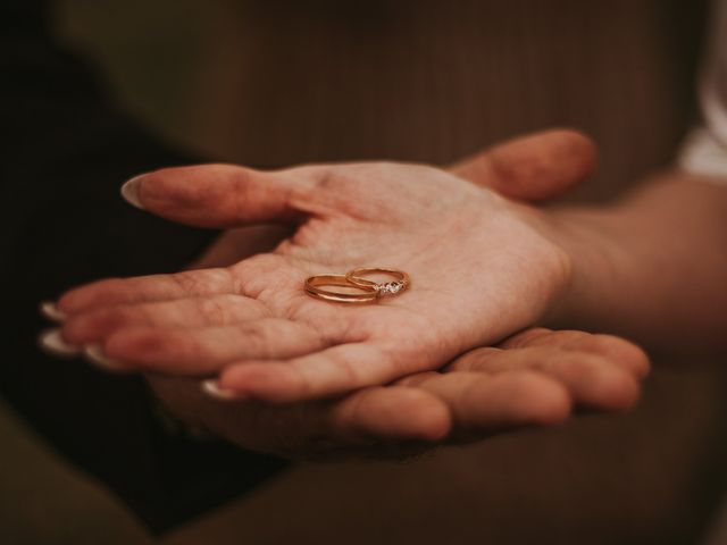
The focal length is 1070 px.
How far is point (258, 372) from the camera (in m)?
0.245
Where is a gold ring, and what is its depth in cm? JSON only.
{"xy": [341, 295], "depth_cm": 28.8}
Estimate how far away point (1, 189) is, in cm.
39.4
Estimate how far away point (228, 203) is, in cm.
30.8
